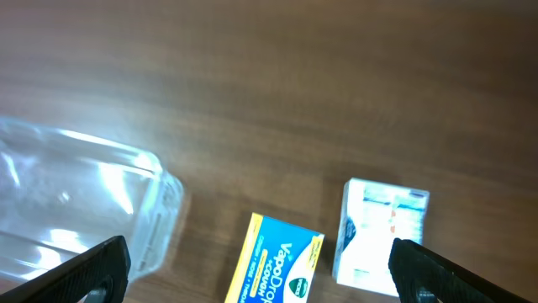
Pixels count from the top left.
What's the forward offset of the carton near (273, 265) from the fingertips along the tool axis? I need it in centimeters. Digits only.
13.4

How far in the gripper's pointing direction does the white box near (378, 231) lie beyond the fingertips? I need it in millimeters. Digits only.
143

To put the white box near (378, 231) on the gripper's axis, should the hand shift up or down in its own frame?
down

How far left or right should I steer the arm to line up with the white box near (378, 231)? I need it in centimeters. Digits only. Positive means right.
+11.1

